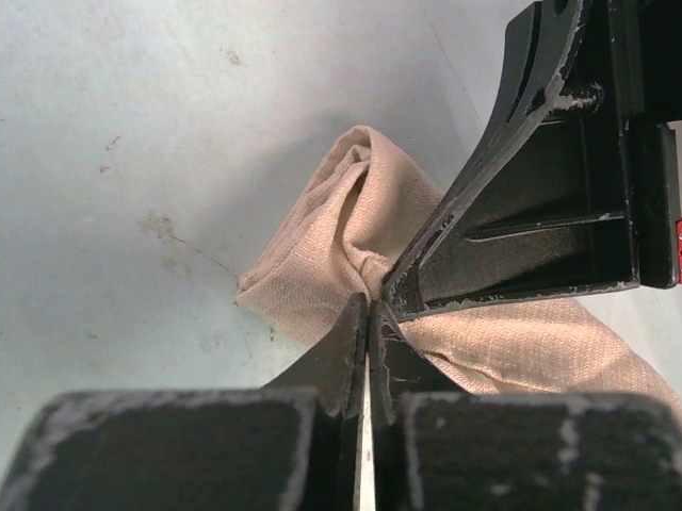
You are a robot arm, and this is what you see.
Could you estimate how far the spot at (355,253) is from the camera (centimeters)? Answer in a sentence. It's about 15.3 cm away.
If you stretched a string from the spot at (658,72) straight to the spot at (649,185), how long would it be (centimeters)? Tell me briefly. About 3.5 cm apart.
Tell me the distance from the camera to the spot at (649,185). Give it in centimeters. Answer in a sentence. I'd say 13.0 cm.
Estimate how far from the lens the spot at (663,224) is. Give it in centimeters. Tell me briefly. Around 12.9 cm.
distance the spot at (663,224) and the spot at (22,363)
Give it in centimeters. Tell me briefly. Estimated: 18.8 cm.
